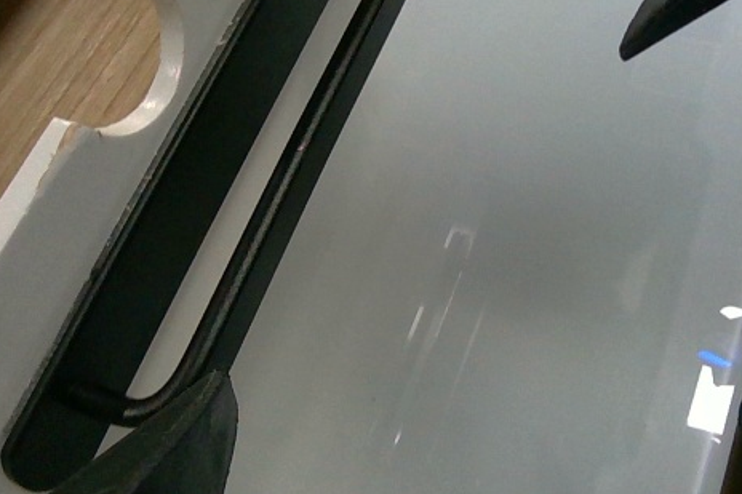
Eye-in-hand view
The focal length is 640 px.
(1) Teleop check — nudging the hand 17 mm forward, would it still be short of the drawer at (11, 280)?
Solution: yes
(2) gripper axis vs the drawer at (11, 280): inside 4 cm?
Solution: no
